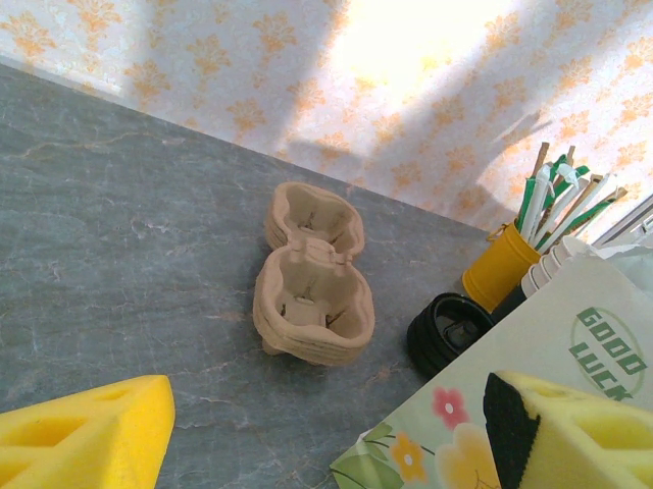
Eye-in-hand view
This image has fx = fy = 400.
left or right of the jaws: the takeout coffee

right

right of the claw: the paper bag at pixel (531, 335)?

yep

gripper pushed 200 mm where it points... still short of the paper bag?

nope

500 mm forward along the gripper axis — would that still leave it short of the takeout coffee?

nope

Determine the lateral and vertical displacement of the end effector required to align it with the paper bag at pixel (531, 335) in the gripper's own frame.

93 mm to the right and 44 mm down

